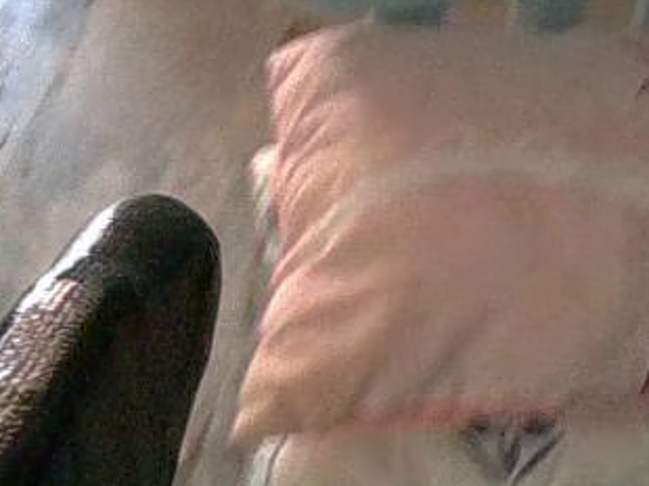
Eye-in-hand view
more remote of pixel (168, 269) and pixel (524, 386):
pixel (524, 386)
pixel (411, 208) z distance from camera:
38.2 cm
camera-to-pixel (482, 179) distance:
38.3 cm
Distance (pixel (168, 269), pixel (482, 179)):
30.8 cm
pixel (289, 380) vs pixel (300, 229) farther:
pixel (300, 229)
